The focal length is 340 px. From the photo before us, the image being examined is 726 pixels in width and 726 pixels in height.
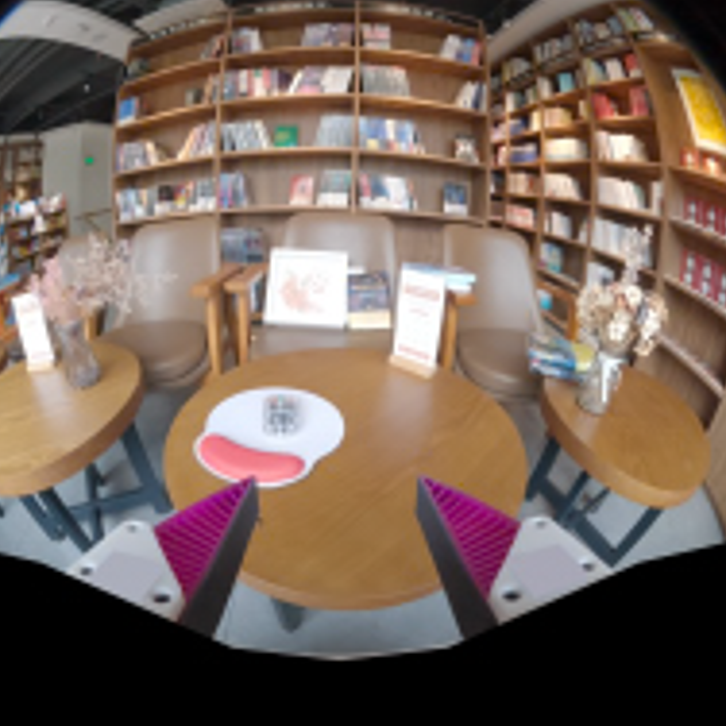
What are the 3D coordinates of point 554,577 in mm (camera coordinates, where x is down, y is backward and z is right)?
(61, -68, 55)

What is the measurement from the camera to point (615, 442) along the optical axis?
53.7 centimetres

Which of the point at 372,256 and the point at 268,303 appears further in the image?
the point at 372,256

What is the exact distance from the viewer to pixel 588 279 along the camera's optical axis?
2205 millimetres

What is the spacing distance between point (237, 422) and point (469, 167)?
2351mm

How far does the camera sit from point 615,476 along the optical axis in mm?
468

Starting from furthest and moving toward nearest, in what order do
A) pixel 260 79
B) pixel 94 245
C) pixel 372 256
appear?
pixel 260 79 > pixel 372 256 > pixel 94 245

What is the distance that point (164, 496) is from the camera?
0.839 m

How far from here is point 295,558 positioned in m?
0.338

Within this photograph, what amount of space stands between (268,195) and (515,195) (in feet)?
9.059

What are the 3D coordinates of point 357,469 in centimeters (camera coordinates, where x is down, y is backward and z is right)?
(15.6, -48.0, -0.7)

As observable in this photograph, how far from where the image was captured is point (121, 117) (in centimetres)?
140.0

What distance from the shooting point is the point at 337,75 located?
5.022 feet

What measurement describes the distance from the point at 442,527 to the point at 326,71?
2.368m

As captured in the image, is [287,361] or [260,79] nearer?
[287,361]

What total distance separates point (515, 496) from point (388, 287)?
3.157ft

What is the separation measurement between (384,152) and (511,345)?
1449mm

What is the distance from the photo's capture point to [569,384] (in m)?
0.745

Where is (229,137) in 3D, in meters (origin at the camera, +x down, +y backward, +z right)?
(-1.454, -1.686, -0.832)

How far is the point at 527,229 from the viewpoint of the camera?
3.112 meters

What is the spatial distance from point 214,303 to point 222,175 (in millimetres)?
1355

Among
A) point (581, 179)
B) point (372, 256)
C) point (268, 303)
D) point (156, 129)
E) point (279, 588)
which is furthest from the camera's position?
point (581, 179)

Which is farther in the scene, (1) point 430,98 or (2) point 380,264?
(1) point 430,98
